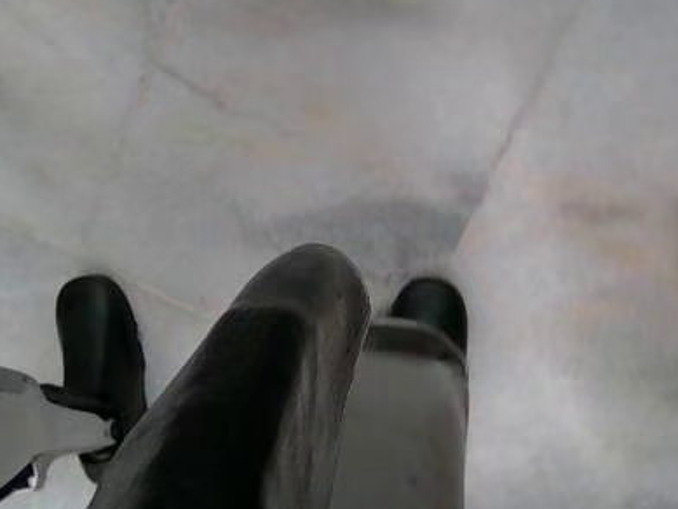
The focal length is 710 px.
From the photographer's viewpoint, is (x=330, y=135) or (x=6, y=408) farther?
(x=330, y=135)

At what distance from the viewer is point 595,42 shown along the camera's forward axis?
577mm

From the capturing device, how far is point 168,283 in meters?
0.672

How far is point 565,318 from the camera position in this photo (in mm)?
611

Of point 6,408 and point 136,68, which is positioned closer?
point 6,408

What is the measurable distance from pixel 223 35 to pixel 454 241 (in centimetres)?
27.3

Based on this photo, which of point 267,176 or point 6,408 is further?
point 267,176

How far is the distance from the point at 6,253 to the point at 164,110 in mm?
202

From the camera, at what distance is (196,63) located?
64.3 cm

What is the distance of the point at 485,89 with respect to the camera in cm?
59.9

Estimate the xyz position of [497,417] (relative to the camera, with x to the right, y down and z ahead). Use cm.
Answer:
(14.4, 14.8, 63.6)

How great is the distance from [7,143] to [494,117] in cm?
44.3

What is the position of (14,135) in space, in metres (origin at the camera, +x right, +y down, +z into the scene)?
(-0.294, -0.110, 0.678)

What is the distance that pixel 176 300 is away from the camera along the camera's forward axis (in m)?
0.673

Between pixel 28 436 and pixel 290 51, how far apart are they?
36.4 cm

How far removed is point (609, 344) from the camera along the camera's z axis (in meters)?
0.606

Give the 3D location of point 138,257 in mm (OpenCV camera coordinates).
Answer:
(-182, 2, 673)

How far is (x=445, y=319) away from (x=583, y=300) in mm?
123

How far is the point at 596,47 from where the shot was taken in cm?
57.7

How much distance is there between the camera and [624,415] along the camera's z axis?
60.9 cm

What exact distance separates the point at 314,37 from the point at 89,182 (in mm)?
245
